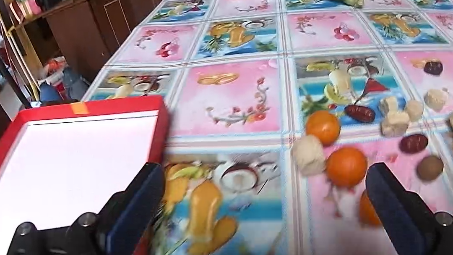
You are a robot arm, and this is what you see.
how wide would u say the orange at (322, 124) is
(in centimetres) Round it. 3 cm
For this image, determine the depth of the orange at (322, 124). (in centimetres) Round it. 22 cm
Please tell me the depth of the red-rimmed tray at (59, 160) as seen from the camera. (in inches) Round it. 9 in
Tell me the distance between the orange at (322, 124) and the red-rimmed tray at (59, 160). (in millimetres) 293 mm
